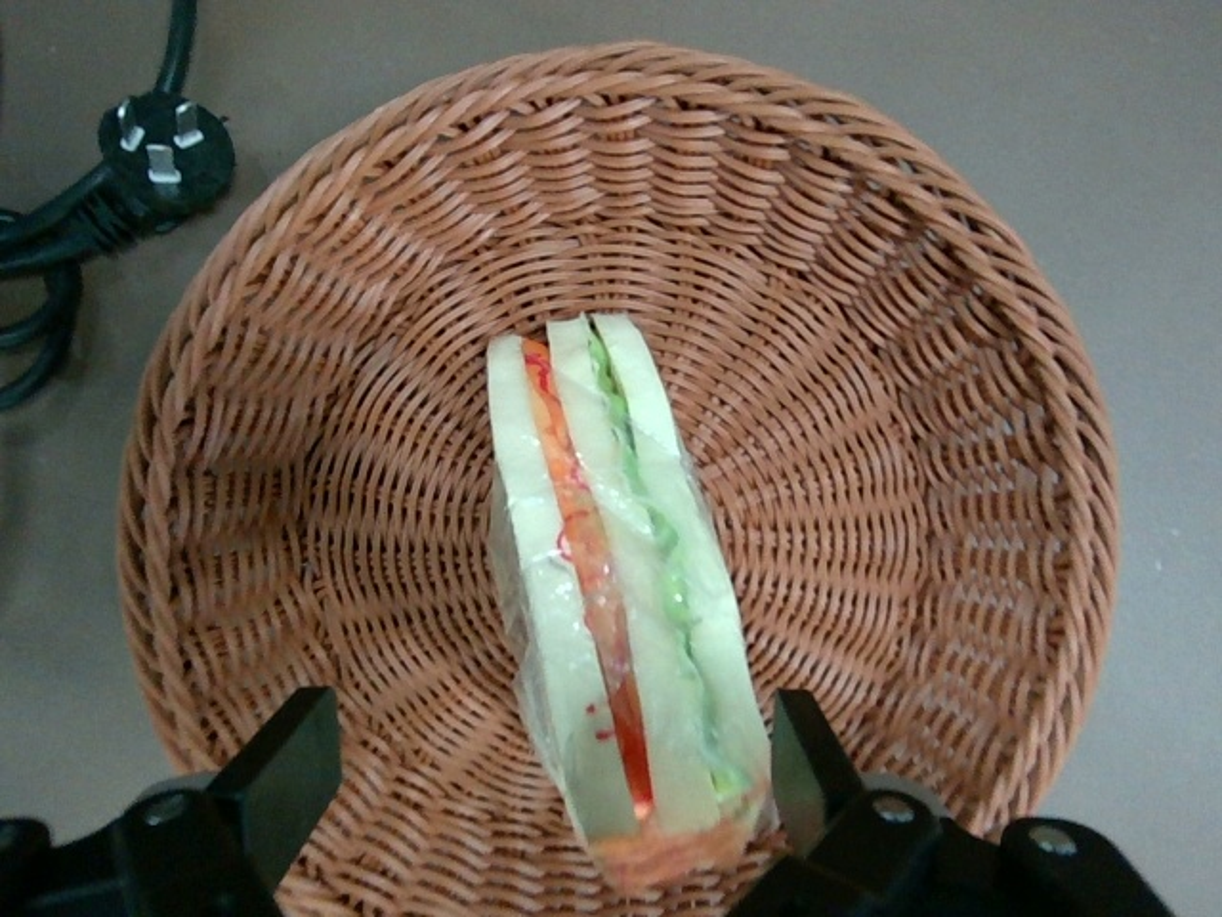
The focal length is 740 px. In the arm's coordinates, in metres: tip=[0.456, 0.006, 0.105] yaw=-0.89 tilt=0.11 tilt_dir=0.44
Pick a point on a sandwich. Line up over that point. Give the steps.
Sandwich: at (611, 612)
Spot straight below the gripper: (561, 705)
Offset right in the picture: about 0.012 m
Offset up in the picture: about 0.019 m
Picture right, in the arm's axes = (cos(yaw), sin(yaw)) = (cos(-0.89), sin(-0.89)) = (0.629, -0.777)
Picture up, in the arm's axes = (-sin(yaw), cos(yaw)) = (0.777, 0.629)
Move = offset right * picture right + offset up * picture up = 0.012 * (0.629, -0.777) + 0.019 * (0.777, 0.629) = (0.022, 0.003) m
Target = tip + move = (0.456, 0.006) + (0.022, 0.003) = (0.478, 0.009) m
Length of the move = sqrt(0.022^2 + 0.003^2) = 0.022 m
Lined up already (within 0.02 m)? 0.022 >= 0.02, so no
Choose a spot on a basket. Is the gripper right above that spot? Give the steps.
Basket: at (917, 383)
Spot straight below the gripper: (561, 705)
Offset right in the picture: about 0.117 m
Offset up in the picture: about 0.074 m
Picture right, in the arm's axes = (cos(yaw), sin(yaw)) = (cos(-0.89), sin(-0.89)) = (0.629, -0.777)
Picture up, in the arm's axes = (-sin(yaw), cos(yaw)) = (0.777, 0.629)
Move = offset right * picture right + offset up * picture up = 0.117 * (0.629, -0.777) + 0.074 * (0.777, 0.629) = (0.131, -0.044) m
Target = tip + move = (0.456, 0.006) + (0.131, -0.044) = (0.587, -0.038) m
Length of the move = sqrt(0.131^2 + (-0.044)^2) = 0.138 m
Lined up (within 0.02 m)? 0.138 >= 0.02, so no
